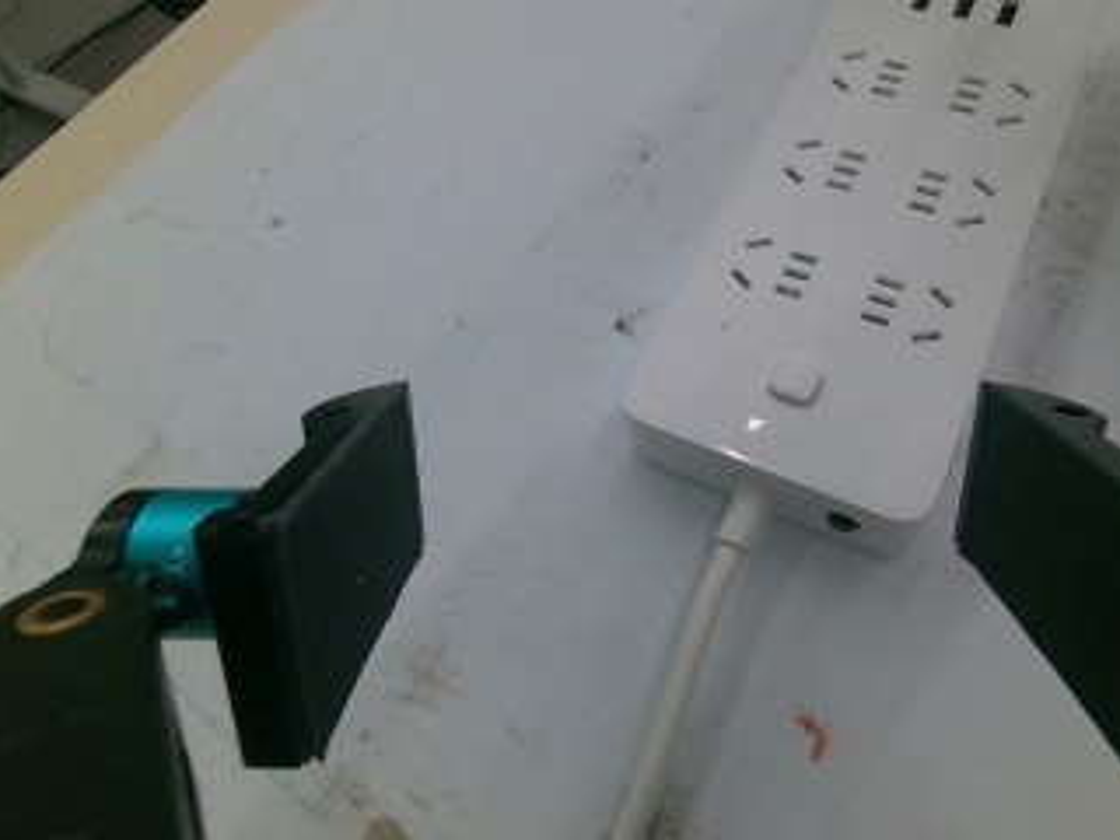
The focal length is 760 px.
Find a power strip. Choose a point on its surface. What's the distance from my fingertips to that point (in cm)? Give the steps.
Where the fingertips would meet: pixel (687, 470), depth ≈ 11.4 cm
Power strip: pixel (806, 376), depth ≈ 20.1 cm
Ahead = object depth - fingertip depth = 20.1 - 11.4 = 8.7 cm
Right of the fingertips ≈ 3.9 cm
Down from the fingertips ≈ -1.9 cm
Straight-line distance = √(ahead² + right² + down²) = √(8.7² + 3.9² + (-1.9)²) = 9.7 cm
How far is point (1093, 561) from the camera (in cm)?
8.3
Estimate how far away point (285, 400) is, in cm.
26.3
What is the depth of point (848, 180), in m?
0.232
